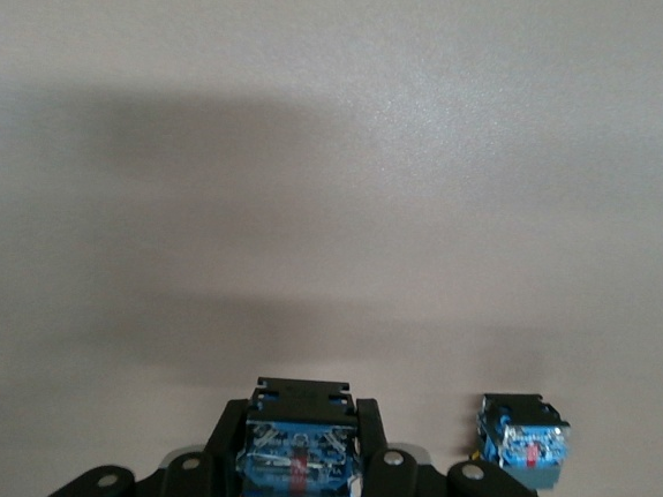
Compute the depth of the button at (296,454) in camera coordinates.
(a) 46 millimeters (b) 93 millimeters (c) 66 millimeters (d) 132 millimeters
d
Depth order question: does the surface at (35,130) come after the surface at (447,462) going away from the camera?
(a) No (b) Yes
a
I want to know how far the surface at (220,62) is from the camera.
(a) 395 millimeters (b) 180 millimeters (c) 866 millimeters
b
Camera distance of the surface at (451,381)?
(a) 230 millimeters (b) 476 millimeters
a
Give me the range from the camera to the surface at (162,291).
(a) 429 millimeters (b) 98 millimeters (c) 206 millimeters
c
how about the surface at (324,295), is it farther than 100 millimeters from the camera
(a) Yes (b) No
a
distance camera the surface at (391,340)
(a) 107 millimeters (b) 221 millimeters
b
